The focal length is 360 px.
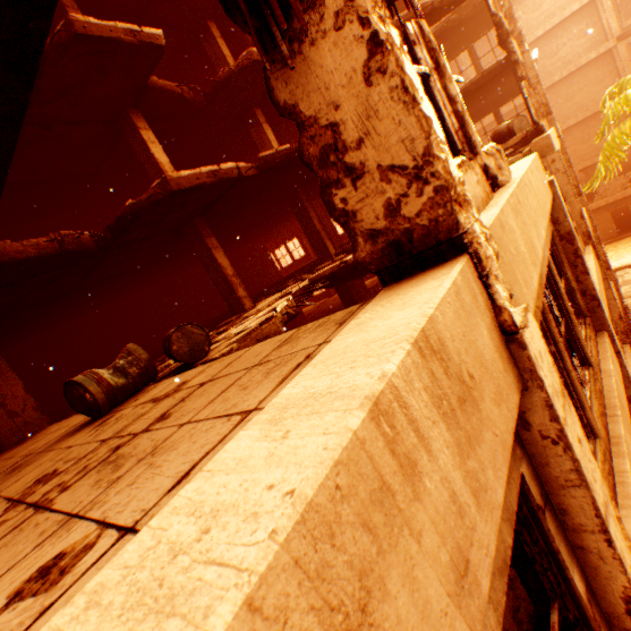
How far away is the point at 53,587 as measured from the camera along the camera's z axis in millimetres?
891

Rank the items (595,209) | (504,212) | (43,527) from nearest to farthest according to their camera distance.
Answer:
(43,527), (504,212), (595,209)

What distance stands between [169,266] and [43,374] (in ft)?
19.0

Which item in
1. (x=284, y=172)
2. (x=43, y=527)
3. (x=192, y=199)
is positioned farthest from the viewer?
(x=284, y=172)

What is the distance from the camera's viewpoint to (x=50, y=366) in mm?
12736

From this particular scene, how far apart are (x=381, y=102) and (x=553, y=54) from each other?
33659 mm

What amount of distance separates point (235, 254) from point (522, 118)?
48.3ft

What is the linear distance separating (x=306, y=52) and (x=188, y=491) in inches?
69.9

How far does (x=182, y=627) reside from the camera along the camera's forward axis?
467 millimetres

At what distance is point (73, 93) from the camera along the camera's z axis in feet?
25.6

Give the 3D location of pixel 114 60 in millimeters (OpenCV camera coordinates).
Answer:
(-4120, -5200, 7643)

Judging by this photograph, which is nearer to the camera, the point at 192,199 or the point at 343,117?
the point at 343,117

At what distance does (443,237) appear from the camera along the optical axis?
1.72 meters

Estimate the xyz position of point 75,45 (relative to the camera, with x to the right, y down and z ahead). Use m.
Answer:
(-4.36, -4.87, 6.76)

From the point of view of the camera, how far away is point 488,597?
1.19 meters

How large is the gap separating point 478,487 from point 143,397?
339cm

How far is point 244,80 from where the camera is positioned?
36.4ft

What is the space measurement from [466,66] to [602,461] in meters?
33.5

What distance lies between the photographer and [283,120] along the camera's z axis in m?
15.6

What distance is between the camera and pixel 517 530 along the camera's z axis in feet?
5.86

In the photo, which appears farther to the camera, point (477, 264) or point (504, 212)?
point (504, 212)

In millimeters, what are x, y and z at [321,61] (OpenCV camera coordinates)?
(23, -1090, 1629)

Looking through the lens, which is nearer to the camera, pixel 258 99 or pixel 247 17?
pixel 247 17
